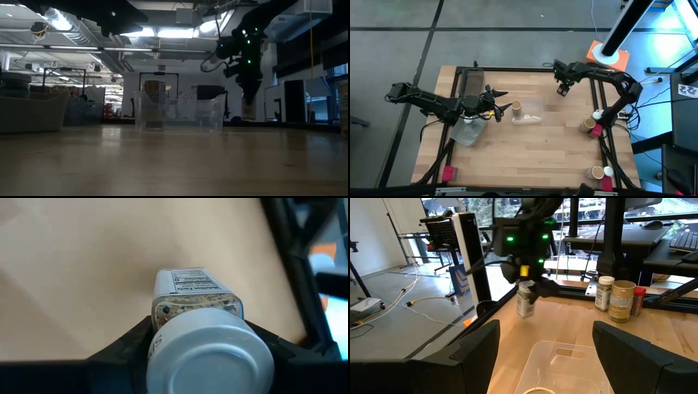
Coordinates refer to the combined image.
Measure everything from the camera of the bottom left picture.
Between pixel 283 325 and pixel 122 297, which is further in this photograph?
pixel 283 325

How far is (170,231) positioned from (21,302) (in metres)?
0.152

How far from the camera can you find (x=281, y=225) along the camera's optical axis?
0.194 m

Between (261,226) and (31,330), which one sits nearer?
(31,330)

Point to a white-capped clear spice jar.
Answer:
(198, 301)

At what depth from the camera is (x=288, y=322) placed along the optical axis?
252 mm

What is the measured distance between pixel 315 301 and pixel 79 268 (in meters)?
0.289

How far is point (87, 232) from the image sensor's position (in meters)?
0.158

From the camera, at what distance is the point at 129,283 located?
179 millimetres

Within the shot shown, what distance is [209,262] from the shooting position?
7.75 inches

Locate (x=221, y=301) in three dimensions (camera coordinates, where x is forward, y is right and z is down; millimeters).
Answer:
(83, 22, 3)

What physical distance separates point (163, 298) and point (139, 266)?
0.103m

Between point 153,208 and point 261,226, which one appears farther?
point 261,226

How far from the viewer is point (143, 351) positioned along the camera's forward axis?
0.246ft

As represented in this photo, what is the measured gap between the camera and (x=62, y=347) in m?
0.176

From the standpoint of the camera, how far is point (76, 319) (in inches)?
6.81

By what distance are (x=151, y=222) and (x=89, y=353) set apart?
0.148m

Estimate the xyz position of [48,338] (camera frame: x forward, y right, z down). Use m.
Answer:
(0.170, -0.122, 0.042)
